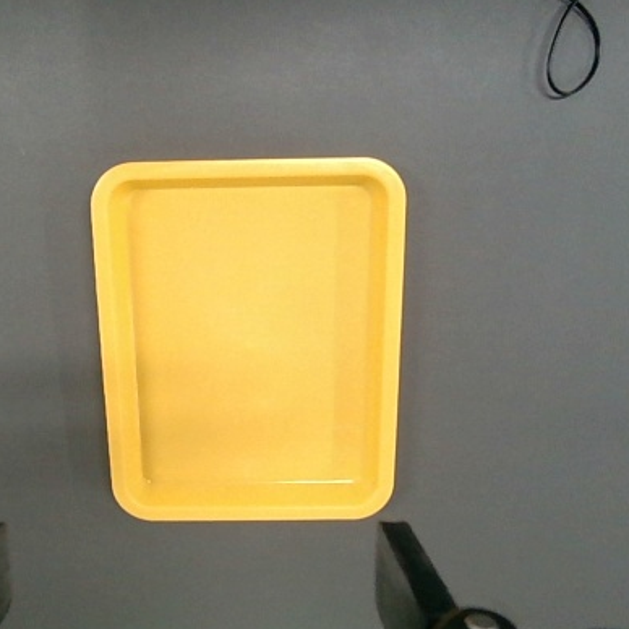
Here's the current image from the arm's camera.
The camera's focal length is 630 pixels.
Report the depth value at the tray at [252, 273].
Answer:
56.5 centimeters
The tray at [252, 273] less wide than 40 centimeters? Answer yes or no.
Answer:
Yes
